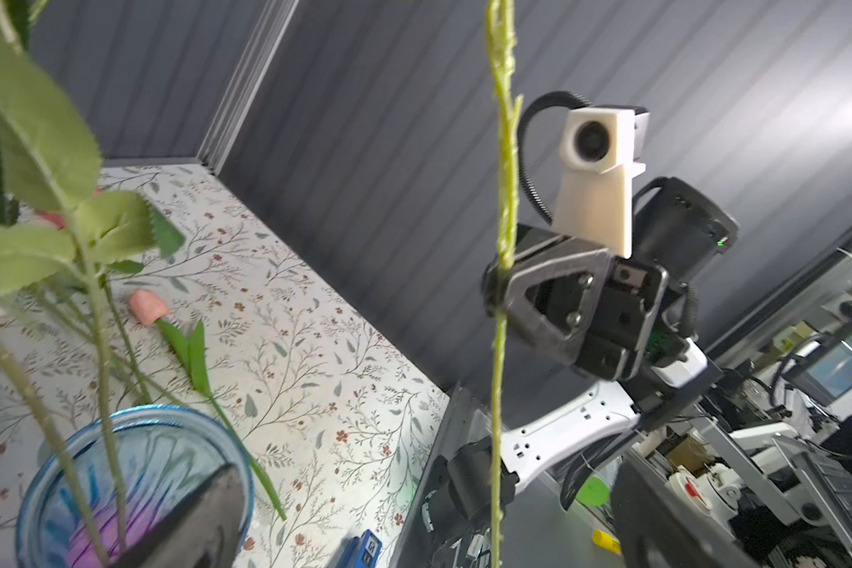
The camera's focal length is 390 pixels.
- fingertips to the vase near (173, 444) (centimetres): 20.8
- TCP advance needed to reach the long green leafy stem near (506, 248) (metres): 0.105
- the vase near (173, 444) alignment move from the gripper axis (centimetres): 14.8 to the left and 10.6 down
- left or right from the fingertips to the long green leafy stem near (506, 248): right
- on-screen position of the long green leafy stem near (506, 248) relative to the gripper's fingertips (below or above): above
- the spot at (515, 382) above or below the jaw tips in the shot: above
